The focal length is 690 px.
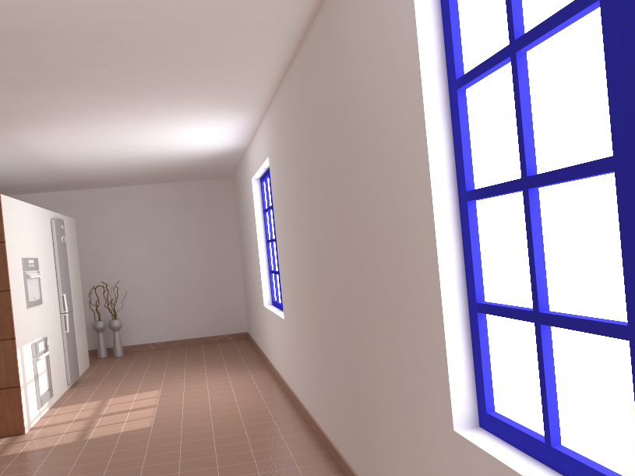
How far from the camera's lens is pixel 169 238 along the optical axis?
1050cm

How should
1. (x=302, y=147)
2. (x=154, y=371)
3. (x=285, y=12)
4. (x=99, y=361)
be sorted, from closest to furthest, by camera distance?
(x=285, y=12), (x=302, y=147), (x=154, y=371), (x=99, y=361)

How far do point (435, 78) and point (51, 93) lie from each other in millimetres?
3260

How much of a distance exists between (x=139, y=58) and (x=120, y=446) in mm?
2768

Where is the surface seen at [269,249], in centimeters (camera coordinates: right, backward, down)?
(-54, -771, 13)

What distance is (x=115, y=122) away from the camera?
225 inches

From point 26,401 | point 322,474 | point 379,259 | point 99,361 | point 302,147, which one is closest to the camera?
point 379,259

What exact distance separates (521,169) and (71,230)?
8059mm

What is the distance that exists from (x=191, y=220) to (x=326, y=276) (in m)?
6.95

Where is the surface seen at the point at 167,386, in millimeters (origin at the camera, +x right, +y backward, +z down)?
(-1572, -7186, 1563)

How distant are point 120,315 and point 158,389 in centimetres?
352

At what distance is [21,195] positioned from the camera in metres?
10.1

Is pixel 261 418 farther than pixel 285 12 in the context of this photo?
Yes

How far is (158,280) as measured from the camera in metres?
10.5

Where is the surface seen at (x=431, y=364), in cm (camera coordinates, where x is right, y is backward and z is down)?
(38, -229, 42)

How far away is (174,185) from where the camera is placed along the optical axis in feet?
34.6

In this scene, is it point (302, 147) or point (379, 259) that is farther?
point (302, 147)

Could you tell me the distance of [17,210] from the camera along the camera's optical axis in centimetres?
618

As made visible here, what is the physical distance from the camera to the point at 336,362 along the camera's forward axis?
389 centimetres

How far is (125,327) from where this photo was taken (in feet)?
33.9

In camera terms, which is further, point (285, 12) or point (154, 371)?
point (154, 371)

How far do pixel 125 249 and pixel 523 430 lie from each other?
30.2 ft

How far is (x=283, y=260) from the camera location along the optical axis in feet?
18.7
